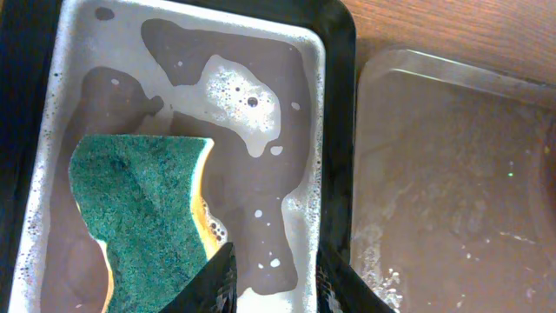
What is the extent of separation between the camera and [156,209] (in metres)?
0.15

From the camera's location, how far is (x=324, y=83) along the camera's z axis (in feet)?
0.69

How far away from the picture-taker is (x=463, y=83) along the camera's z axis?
25.5 centimetres

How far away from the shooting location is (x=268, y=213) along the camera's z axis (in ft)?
0.63

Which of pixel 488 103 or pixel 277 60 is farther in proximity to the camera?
pixel 488 103

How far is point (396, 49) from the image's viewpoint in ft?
0.78

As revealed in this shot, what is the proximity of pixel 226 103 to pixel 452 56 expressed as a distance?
0.706ft

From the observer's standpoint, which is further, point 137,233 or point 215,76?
point 215,76

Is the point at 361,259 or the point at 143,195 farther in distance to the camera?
the point at 361,259

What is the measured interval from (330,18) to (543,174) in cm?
25.4

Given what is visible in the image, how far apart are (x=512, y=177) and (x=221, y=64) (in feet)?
0.90

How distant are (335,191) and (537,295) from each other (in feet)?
0.71

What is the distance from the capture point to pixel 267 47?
20.7 cm

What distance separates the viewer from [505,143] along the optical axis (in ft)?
0.85

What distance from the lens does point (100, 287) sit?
16.3 centimetres

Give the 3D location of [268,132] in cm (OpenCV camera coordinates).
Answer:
(-0.7, -1.7, 20.0)

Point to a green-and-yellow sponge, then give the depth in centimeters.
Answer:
(142, 209), 15.2 centimeters

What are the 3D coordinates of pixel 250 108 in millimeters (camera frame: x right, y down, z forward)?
(-20, -34, 198)
